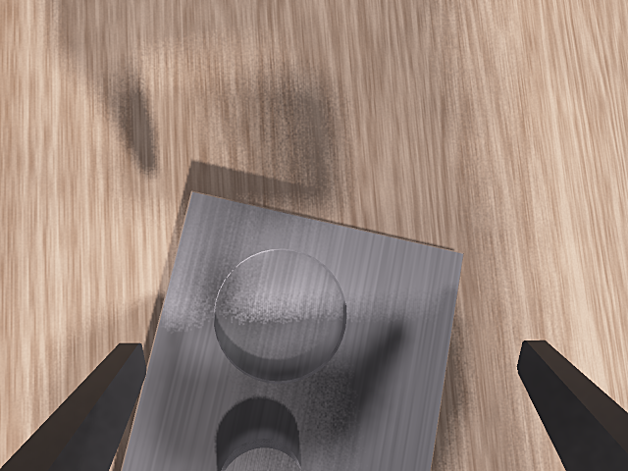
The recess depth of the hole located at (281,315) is 0.5 cm.
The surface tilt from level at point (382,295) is 0 deg.
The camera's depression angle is 79 deg.
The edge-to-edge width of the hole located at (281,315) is 4.5 cm.
